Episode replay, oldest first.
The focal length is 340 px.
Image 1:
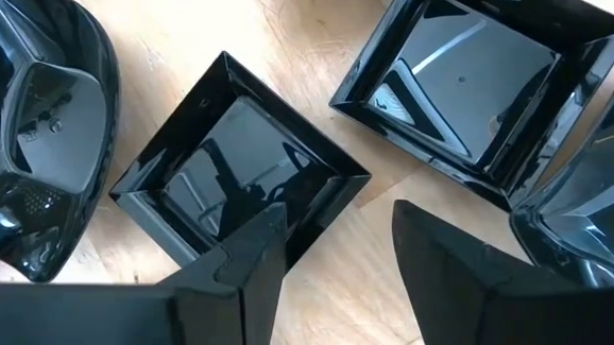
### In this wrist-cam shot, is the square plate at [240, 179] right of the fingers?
No.

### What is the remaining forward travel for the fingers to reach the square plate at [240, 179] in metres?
0.016 m.

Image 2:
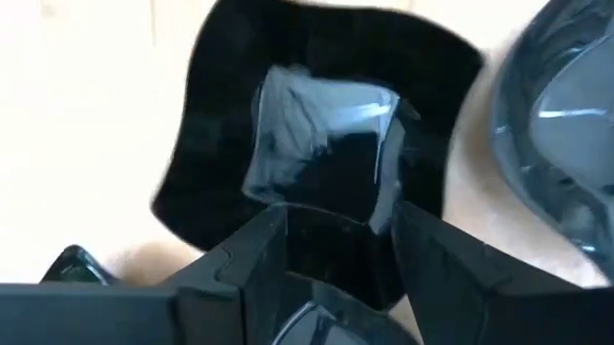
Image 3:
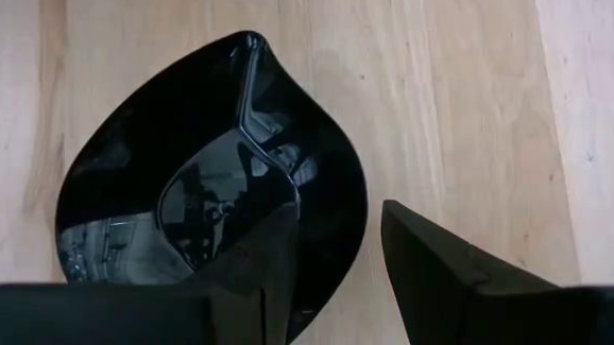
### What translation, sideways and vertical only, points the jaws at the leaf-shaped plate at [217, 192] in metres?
Left: 0.038 m; up: 0.006 m.

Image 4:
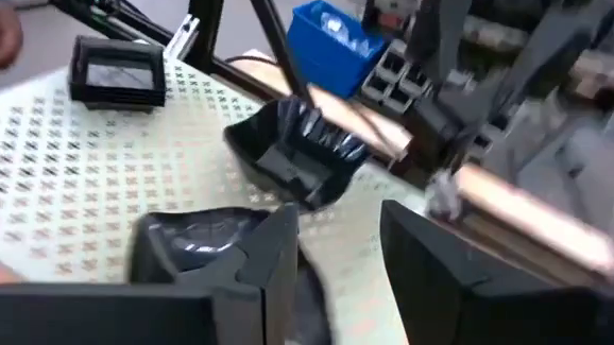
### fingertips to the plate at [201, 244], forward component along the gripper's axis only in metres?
0.038 m.

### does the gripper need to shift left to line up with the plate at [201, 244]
Yes.

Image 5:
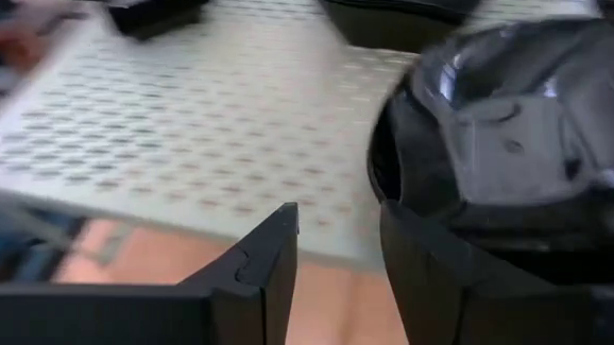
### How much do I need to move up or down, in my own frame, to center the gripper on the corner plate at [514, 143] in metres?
Up: 0.023 m.

